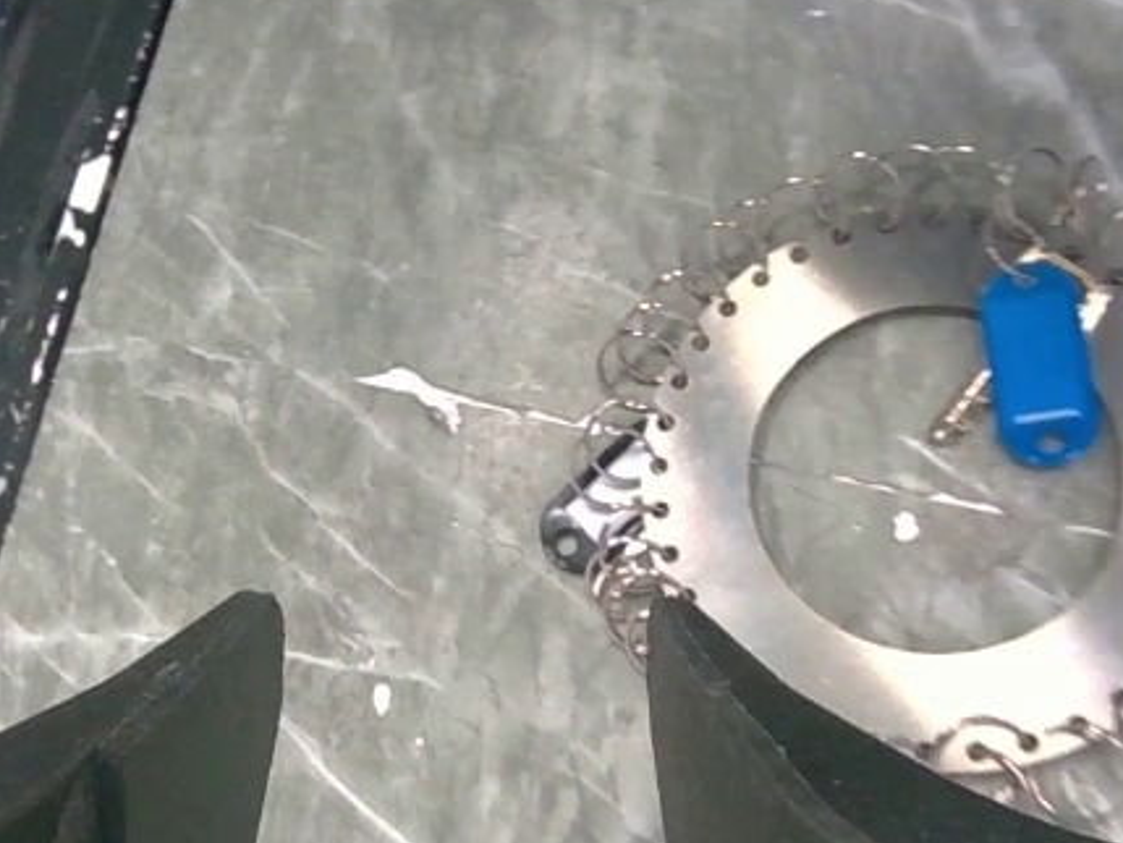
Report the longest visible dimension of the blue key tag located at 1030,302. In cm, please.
5.0 centimeters.

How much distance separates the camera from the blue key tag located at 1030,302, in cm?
26.9 centimeters.

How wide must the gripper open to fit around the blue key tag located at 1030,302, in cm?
2.2 centimeters.

